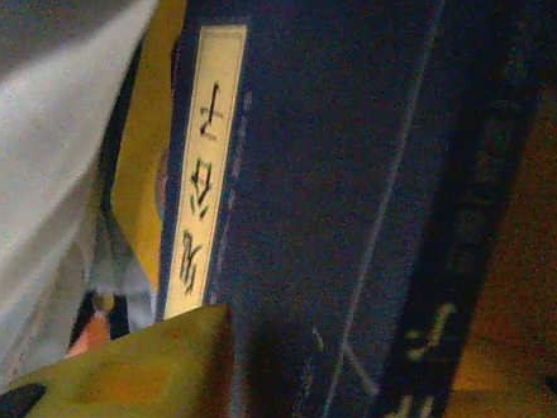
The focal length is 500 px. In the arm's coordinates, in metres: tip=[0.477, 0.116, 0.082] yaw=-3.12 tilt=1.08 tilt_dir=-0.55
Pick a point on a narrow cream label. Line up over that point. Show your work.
Narrow cream label: at (204, 166)
Where the gripper would land: (292, 328)
Gap right in the picture ≈ -0.024 m
Gap up in the picture ≈ 0.032 m
Picture right, in the arm's axes = (cos(yaw), sin(yaw)) = (cos(-3.12), sin(-3.12)) = (-1.000, -0.022)
Picture up, in the arm's axes = (-sin(yaw), cos(yaw)) = (0.022, -1.000)
Move = gap right × picture right + gap up × picture up = -0.024 × (-1.000, -0.022) + 0.032 × (0.022, -1.000) = (0.025, -0.031) m
Target = tip + move = (0.477, 0.116) + (0.025, -0.031) = (0.502, 0.085) m
Distance to move = √(0.025² + (-0.031)²) = 0.040 m
Lined up already (within 0.02 m)? 0.040 ≥ 0.02, so no
